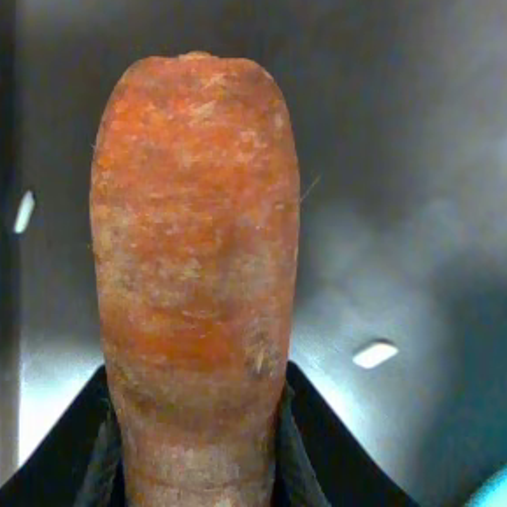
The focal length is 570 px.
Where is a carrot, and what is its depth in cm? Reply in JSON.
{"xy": [193, 279], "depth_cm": 6.9}
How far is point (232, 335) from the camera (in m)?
0.07
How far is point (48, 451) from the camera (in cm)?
6.5
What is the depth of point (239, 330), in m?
0.07
